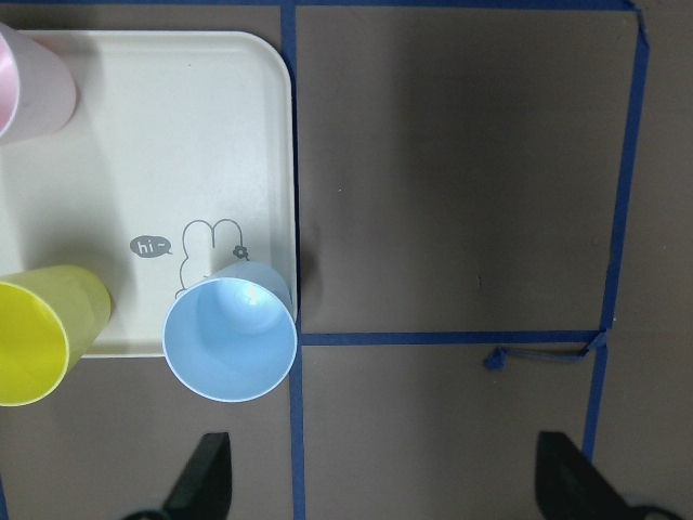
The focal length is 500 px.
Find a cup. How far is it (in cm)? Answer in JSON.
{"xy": [54, 308], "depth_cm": 28.1}
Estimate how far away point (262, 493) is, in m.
0.413
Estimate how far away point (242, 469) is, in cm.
40.6
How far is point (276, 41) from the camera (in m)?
0.329
